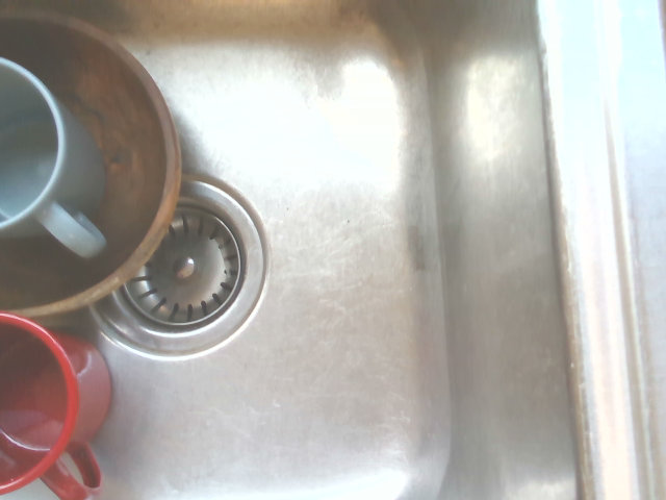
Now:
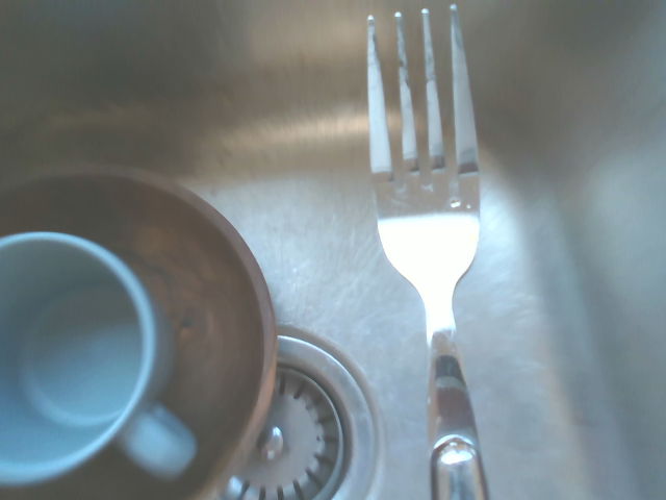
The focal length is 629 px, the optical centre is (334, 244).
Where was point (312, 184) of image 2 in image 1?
[234, 53]
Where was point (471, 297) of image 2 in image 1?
[357, 163]
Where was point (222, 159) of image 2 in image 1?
[159, 23]
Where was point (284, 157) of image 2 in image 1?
[213, 27]
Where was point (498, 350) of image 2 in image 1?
[372, 208]
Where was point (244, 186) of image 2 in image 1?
[175, 49]
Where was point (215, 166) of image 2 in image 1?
[153, 28]
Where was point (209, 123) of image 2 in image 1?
out of view
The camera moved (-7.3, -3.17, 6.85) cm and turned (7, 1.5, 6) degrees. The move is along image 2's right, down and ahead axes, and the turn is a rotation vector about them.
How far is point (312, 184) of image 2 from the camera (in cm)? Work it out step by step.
Match in image 1: (234, 53)
Lens distortion: small
Corrected for the turn = (234, 53) rotated by (-7, -1.5, -6) degrees = (205, 145)
Parallax in x = 205 - 312 = -107 px
Pixels from centre = 205 - 334 = -129 px
Depth = (focal length * move right - pixels from centre * move ahead) / parallax = (629 * (-7.3) - (-129) * 6.85) / (-107) = (-4591.7 - (-883.65)) / (-107) = -3708.05 / (-107) = 34.7 cm
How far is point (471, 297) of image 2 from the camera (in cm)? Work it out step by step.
Match in image 1: (357, 163)
Lens distortion: small
Corrected for the turn = (357, 163) rotated by (-7, -1.5, -6) degrees = (336, 239)
Parallax in x = 336 - 471 = -135 px
Pixels from centre = 336 - 334 = 2 px
Depth = (focal length * move right - pixels from centre * move ahead) / parallax = (629 * (-7.3) - 2 * 6.85) / (-135) = (-4591.7 - 13.7) / (-135) = -4605.4 / (-135) = 34.1 cm
